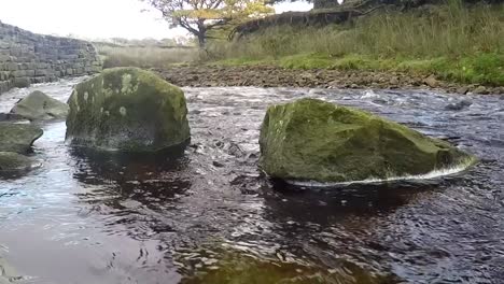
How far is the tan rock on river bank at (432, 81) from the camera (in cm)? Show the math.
Edge pixels: (427, 76), (436, 86)
True size ≈ 29.7 cm
Size in the image = sqrt((436 - 427)^2 + (86 - 76)^2) = 13 px
Focal length ≈ 480 px
Depth = focal length * true size / size in the image = 480 * 29.7 / 13 = 1096.6 cm
